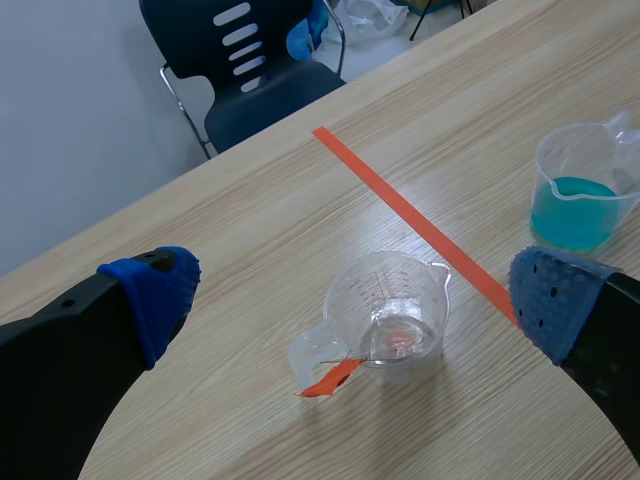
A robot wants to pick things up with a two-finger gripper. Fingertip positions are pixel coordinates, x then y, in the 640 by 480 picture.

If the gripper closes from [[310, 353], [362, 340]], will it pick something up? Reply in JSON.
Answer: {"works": true}

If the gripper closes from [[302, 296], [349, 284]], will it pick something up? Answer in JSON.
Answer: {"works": false, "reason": "finger_hits_object"}

